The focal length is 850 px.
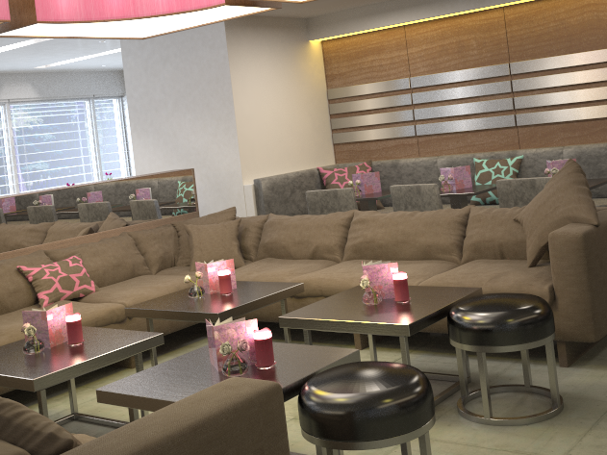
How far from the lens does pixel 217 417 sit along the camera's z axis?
1935mm

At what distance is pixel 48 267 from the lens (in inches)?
192

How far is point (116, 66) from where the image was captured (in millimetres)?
13290

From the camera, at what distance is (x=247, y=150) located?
6816 mm

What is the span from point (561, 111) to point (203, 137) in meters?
2.83

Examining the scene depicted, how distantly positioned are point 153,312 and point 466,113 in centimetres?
358

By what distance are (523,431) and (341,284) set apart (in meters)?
1.53

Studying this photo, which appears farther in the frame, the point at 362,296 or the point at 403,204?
the point at 403,204

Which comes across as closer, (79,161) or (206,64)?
(206,64)

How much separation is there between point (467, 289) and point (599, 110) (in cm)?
297

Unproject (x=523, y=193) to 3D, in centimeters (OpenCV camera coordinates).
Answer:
(133, -21, 515)

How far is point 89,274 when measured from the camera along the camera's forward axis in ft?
16.9

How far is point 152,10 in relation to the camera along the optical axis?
14.5 ft

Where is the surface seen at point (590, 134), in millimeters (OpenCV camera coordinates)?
(2139, -696, 6319)

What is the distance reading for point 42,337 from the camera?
12.2 ft

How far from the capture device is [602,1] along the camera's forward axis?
6079 millimetres

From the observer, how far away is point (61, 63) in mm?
11963

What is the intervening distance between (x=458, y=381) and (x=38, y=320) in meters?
1.85

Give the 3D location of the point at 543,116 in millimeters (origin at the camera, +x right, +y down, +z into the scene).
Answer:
(1848, -849, 6490)

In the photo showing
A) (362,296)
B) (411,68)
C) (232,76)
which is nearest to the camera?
(362,296)

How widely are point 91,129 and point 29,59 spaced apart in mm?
2855

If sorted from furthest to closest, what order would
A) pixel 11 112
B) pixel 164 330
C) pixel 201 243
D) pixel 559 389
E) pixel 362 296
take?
pixel 11 112 → pixel 201 243 → pixel 164 330 → pixel 362 296 → pixel 559 389

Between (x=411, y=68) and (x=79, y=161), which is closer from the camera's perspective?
(x=411, y=68)
